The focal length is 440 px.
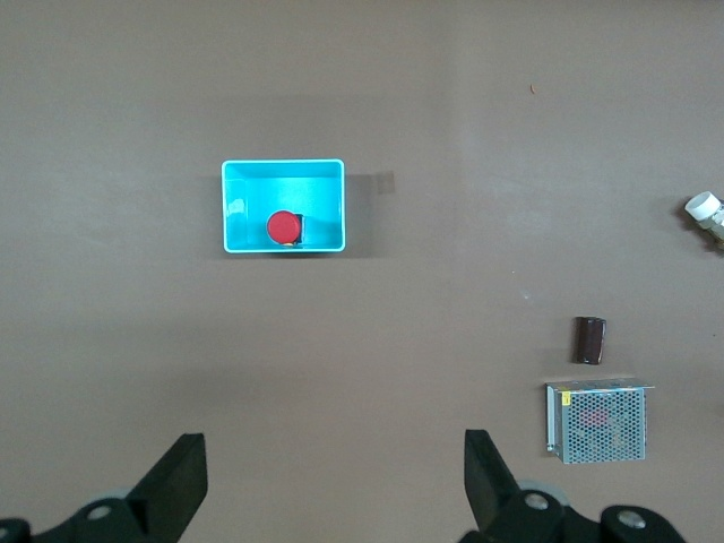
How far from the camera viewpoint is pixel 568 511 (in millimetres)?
103

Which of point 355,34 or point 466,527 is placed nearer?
point 355,34

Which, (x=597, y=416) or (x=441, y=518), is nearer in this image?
(x=597, y=416)

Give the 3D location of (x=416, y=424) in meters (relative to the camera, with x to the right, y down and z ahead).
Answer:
(0.072, 0.209, 0.616)

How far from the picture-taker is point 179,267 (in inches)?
23.53

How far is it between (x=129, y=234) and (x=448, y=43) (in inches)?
19.64

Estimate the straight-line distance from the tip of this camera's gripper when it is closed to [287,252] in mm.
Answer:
453

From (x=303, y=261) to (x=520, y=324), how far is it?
0.311 m

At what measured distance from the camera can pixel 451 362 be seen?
23.96 inches

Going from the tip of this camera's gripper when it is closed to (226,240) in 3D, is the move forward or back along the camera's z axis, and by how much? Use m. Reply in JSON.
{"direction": "forward", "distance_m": 0.360}

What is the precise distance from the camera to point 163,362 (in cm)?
60.8

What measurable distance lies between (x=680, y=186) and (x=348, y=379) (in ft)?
1.718

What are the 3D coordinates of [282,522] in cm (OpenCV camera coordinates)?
(-12.0, 35.4, 62.7)

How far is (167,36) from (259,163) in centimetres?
22.5

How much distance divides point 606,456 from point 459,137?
18.57 inches

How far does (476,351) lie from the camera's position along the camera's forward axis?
1.993 feet

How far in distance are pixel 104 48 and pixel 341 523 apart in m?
0.728

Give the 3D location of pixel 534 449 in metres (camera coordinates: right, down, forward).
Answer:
(0.240, 0.246, 0.619)

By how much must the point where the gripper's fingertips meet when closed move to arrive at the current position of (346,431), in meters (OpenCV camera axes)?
(-0.016, 0.156, 0.452)

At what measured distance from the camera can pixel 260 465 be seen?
24.41 inches

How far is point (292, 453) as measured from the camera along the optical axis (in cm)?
61.9

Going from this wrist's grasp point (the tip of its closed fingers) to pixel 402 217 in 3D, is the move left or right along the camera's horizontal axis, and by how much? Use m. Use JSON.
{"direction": "right", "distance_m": 0.060}

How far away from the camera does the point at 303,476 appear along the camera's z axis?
62.2 cm

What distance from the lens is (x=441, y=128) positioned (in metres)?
0.583
